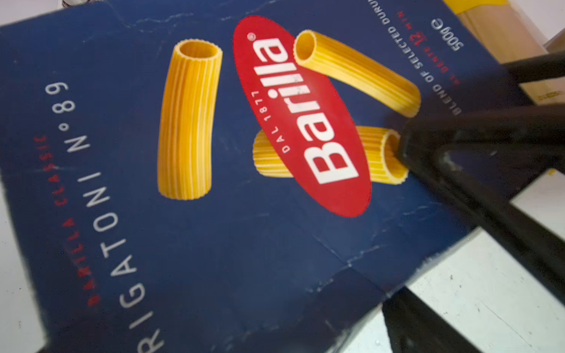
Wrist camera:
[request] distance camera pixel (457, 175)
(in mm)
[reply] Approx. 91mm.
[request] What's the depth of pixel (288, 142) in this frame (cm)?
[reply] Approx. 9.3cm.
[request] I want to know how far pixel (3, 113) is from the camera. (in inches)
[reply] Approx. 2.8in.
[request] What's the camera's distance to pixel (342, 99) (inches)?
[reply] Approx. 4.2in.
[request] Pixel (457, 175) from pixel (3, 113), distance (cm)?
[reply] Approx. 14.9cm.
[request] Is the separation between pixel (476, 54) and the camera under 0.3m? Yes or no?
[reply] Yes.
